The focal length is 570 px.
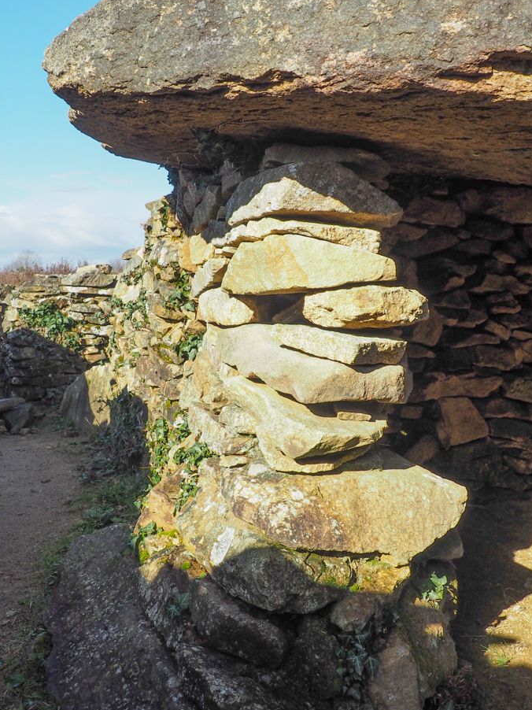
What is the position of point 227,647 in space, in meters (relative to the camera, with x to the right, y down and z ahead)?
(-0.17, 1.33, 2.57)

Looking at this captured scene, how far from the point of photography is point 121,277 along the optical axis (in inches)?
338

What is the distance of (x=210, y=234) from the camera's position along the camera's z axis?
3932 mm

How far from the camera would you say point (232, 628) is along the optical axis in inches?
101

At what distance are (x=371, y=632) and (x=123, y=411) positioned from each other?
476cm

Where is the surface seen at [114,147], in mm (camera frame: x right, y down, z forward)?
(-971, -1329, 3671)

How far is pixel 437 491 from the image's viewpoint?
293 centimetres

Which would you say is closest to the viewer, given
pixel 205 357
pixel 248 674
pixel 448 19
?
pixel 448 19

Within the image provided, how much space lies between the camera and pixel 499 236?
166 inches

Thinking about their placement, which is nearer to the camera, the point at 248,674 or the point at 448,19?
the point at 448,19

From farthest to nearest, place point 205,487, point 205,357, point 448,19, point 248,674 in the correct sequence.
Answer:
1. point 205,357
2. point 205,487
3. point 248,674
4. point 448,19

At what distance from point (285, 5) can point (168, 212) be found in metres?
3.43

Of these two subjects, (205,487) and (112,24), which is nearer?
(112,24)

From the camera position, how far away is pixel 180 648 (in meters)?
2.63

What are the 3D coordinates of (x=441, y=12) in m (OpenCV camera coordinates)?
(0.62, -1.21, 2.02)

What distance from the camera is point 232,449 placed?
321 centimetres

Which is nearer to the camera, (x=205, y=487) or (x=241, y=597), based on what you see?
(x=241, y=597)

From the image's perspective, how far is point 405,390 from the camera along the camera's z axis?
3.43 metres

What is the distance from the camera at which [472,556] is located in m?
3.94

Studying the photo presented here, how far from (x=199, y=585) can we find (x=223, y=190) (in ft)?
7.61

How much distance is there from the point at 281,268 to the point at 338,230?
34 cm

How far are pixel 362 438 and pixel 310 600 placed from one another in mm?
787

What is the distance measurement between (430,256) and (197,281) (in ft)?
5.88
